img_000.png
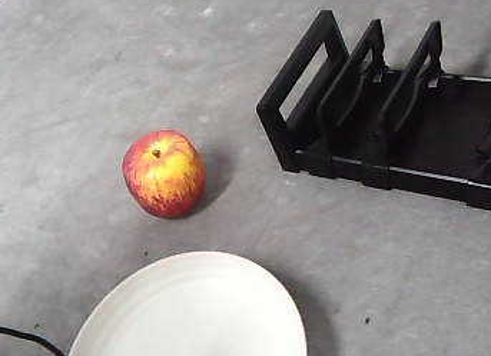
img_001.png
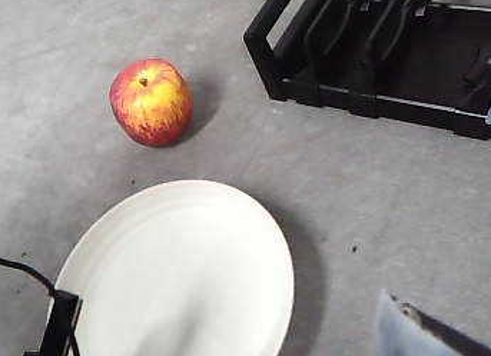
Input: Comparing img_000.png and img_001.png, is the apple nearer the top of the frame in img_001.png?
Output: Yes
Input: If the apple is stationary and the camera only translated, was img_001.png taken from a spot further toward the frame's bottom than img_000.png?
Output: Yes
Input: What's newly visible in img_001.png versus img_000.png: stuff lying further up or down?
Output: Down
